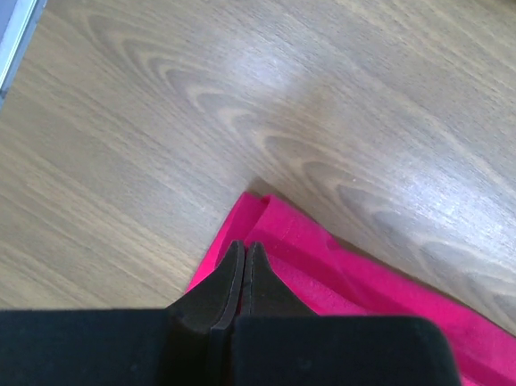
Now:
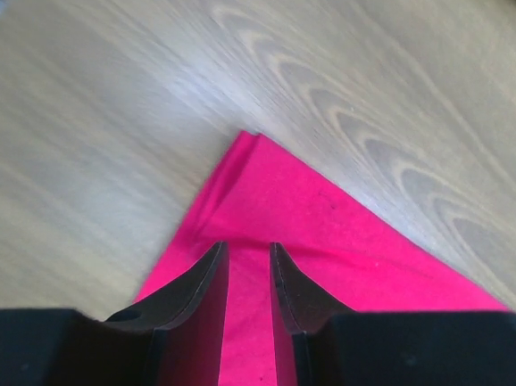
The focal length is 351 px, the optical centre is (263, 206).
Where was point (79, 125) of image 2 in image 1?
[77, 216]
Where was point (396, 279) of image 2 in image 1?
hidden
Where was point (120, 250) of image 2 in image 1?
hidden
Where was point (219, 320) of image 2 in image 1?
on the gripper
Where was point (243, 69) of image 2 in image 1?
[225, 149]
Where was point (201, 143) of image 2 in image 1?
[191, 227]
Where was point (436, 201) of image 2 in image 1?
[469, 276]
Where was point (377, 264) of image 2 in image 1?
hidden
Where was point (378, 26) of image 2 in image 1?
[380, 82]
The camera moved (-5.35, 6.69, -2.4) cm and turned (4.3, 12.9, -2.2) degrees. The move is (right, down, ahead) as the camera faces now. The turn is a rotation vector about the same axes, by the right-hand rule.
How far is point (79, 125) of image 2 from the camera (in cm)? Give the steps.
Same point in image 1: (77, 216)
Lens distortion: small
Without the rotation = (77, 216) rotated by (-4.3, -12.9, 2.2) degrees = (-42, 236)
Disparity in x = -42 - 79 = -121 px
Pixels from centre = -42 - 263 = -305 px
Depth = (focal length × move right - pixels from centre × move ahead) / disparity = (351 × (-5.35) - (-305) × (-2.4)) / (-121) = (-1877.85 - 732) / (-121) = -2609.85 / (-121) = 21.6 cm
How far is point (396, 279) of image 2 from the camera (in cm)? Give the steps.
Same point in image 1: hidden, so can't triangulate
Estimated depth ≈ 25.8 cm
